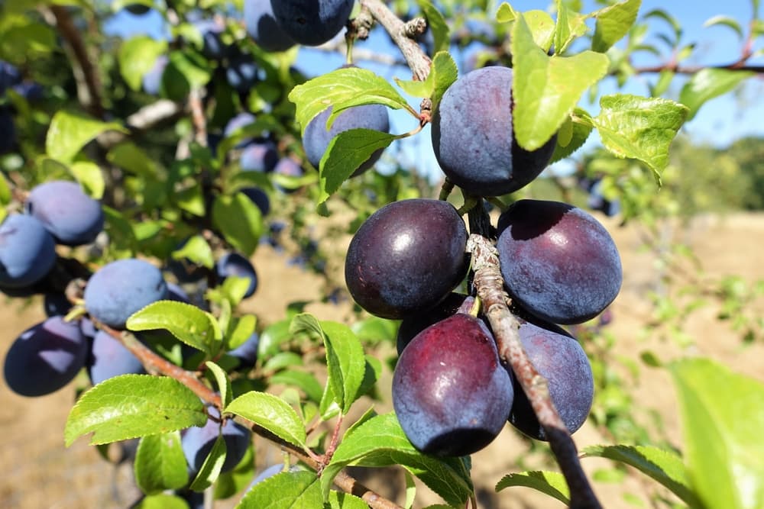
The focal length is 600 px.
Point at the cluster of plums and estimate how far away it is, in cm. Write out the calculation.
Position in the image: (451, 320)
Endpoints: (479, 449), (485, 70)
Size in pixels = sqrt((485 - 479)^2 + (449 - 70)^2) = 379 px
Physical size: about 9.3 cm
Distance = focal length * physical size / size in pixels = 600 * 9.3 / 379 = 14.7 cm
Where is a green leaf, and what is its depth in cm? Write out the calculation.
Position in the image: (134, 410)
Endpoints: (66, 419), (199, 401)
Size in pixels = sqrt((199 - 66)^2 + (419 - 401)^2) = 134 px
Physical size: about 4.0 cm
Distance = focal length * physical size / size in pixels = 600 * 4.0 / 134 = 17.9 cm
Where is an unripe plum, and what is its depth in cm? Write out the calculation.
Position in the image: (452, 388)
Endpoints: (448, 455), (457, 314)
Size in pixels = sqrt((457 - 448)^2 + (455 - 314)^2) = 141 px
Physical size: about 3.3 cm
Distance = focal length * physical size / size in pixels = 600 * 3.3 / 141 = 14.0 cm
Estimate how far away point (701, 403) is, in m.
0.09
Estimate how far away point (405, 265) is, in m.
0.14
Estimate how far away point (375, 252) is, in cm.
14.7
